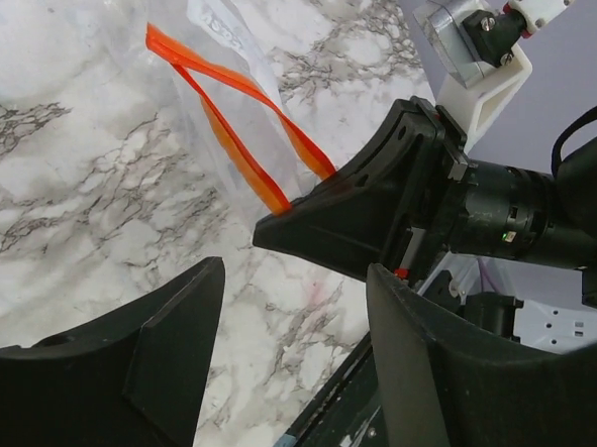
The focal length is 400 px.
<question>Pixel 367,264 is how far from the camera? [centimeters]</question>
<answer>Approximately 24.2cm.</answer>
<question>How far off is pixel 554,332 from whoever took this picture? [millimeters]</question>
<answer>Approximately 442mm.</answer>
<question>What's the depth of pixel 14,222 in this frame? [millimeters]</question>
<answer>Approximately 293mm.</answer>
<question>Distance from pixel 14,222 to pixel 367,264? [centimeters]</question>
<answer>Approximately 25.7cm.</answer>
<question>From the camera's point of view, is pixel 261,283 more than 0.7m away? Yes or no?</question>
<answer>No.</answer>
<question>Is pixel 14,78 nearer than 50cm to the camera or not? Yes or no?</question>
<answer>Yes.</answer>
